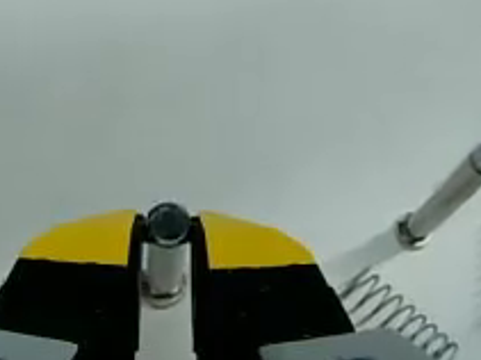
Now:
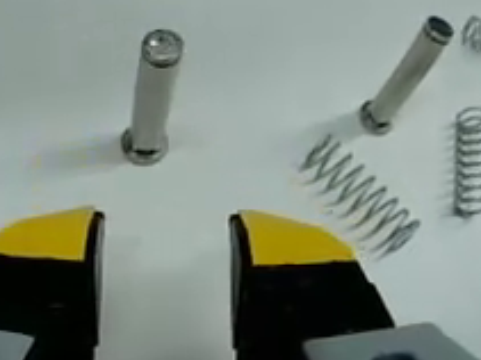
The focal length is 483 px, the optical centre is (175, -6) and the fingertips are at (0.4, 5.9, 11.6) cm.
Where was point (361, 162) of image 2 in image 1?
[397, 291]
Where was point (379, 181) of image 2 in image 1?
[416, 307]
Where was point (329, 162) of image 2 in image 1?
[363, 294]
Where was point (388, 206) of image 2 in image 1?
[424, 331]
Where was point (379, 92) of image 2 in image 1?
[417, 212]
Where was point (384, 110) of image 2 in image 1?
[422, 226]
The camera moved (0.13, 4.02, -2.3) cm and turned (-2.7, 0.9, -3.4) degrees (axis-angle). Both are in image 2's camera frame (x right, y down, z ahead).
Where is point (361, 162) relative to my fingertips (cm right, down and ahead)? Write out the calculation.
Same point in image 1: (397, 291)
Lens distortion: too large to triangulate
Depth ≈ 17.5 cm
Right of the camera ≈ 7.5 cm
Down from the camera ≈ 6.8 cm
From the fingertips = (right, down, depth) - fingertips = (7.5, 6.8, 17.5) - (0.4, 5.9, 11.6) = (7.1, 0.9, 5.9) cm
Would closing now pinch that exact spot? no
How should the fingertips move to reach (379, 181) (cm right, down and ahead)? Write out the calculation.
Same point in image 1: (416, 307)
Lens distortion: too large to triangulate
Depth ≈ 16.9 cm
Right of the camera ≈ 8.1 cm
Down from the camera ≈ 7.4 cm
From the fingertips = (right, down, depth) - fingertips = (8.1, 7.4, 16.9) - (0.4, 5.9, 11.6) = (7.7, 1.5, 5.3) cm
Would closing now pinch that exact spot? no
